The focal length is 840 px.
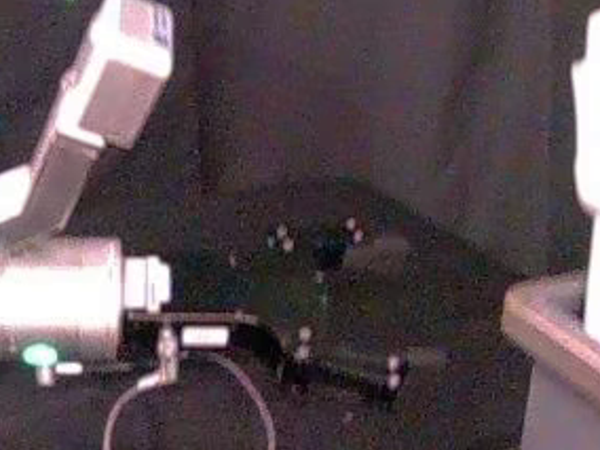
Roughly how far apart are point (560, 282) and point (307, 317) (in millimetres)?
122

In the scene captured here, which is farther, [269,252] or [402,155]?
[402,155]

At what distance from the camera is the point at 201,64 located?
795mm

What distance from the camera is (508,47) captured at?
2.886 feet

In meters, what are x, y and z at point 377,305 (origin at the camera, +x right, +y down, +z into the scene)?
(0.058, 0.061, 0.640)

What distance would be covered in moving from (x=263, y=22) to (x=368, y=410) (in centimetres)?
43.4

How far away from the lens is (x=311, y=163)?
888 millimetres

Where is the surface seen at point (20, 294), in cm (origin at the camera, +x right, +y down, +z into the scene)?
(-12.0, 3.0, 35.3)

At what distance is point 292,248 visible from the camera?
425mm

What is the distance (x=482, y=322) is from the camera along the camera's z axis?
2.027 feet

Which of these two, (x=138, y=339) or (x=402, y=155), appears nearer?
(x=138, y=339)

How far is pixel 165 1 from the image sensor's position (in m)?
0.748

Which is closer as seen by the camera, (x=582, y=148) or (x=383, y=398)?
(x=582, y=148)

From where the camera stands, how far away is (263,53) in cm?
81.5

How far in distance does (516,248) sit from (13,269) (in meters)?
0.727

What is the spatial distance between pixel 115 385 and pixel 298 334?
7.50 inches

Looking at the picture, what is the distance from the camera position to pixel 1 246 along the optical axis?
13.54 inches

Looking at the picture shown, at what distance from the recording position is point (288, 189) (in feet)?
2.864

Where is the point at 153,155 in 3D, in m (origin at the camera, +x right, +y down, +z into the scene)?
(-0.143, -0.068, 0.807)

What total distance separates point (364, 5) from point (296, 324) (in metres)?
0.517

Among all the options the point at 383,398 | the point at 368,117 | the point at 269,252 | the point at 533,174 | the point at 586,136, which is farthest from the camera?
the point at 533,174

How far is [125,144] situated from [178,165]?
52.6 cm

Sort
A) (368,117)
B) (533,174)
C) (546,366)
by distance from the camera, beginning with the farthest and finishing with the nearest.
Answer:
(533,174) > (368,117) > (546,366)
